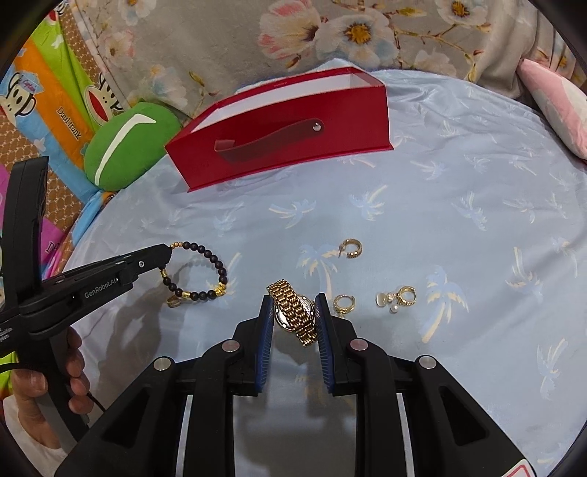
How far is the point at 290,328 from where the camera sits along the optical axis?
12.2 cm

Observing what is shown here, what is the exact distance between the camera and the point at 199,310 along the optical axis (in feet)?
0.606

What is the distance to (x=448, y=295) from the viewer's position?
13.4 cm

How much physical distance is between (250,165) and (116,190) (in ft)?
1.775

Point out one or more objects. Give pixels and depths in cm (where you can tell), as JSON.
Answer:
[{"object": "small hoop", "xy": [343, 303]}, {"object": "gold watch", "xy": [295, 312], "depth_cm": 12.5}]

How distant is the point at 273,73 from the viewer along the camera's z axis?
50.7cm

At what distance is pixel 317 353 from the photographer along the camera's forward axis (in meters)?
0.137

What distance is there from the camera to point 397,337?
0.128m

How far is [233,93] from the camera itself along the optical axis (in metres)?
0.556

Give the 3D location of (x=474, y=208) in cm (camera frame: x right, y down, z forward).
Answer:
(17.8, -3.7, 17.1)

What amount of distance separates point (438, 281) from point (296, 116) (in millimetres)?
240

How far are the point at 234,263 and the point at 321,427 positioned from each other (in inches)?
6.27

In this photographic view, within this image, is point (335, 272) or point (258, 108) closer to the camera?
point (335, 272)

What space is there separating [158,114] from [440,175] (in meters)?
0.778

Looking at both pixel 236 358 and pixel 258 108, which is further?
pixel 258 108

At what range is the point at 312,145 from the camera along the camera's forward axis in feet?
0.923

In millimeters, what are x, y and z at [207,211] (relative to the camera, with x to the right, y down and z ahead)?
(-115, -47, 284)

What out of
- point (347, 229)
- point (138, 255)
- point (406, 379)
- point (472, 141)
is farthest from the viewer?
point (472, 141)
